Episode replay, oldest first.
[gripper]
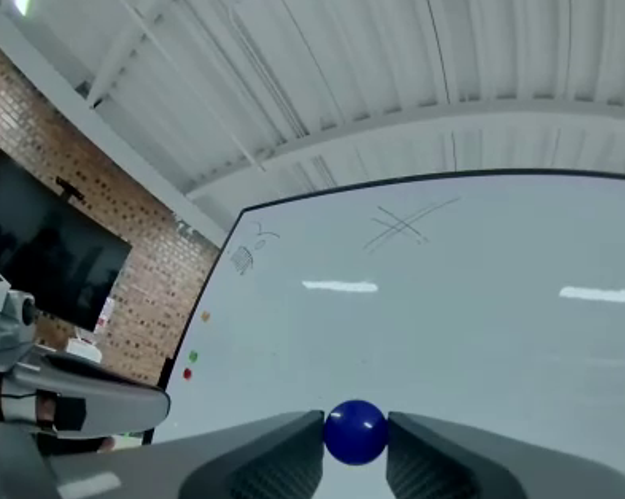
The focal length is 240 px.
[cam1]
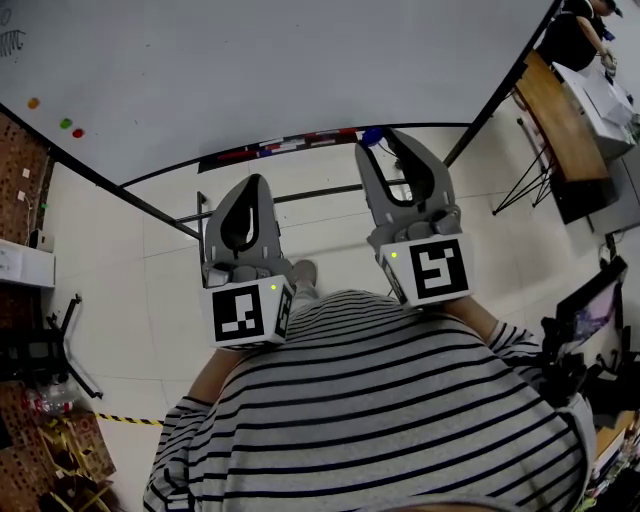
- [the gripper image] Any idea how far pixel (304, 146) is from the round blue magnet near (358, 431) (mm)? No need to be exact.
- Approximately 2380 mm.
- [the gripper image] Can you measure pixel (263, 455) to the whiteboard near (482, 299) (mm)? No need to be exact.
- Approximately 437 mm.
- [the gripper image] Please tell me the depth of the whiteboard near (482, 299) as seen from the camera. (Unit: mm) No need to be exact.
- Approximately 354 mm.
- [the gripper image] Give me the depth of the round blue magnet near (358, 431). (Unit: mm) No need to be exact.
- Approximately 88 mm.
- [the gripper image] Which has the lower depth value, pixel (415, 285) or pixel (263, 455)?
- Pixel (263, 455).
